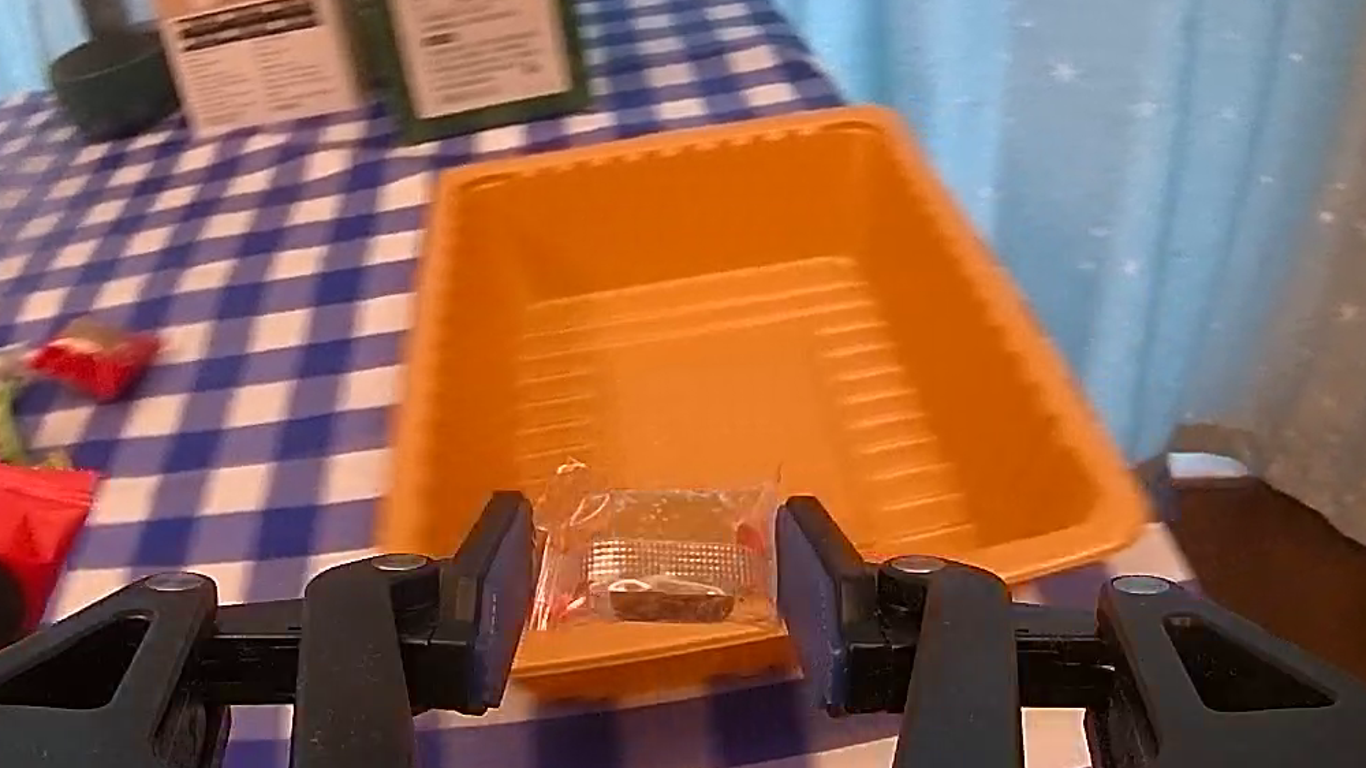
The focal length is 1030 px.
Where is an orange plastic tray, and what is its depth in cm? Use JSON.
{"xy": [760, 299], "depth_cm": 46.0}
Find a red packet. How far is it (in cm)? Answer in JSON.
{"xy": [23, 515], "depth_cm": 16.7}
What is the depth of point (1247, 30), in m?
0.84
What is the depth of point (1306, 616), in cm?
104.9
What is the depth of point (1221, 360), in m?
1.12
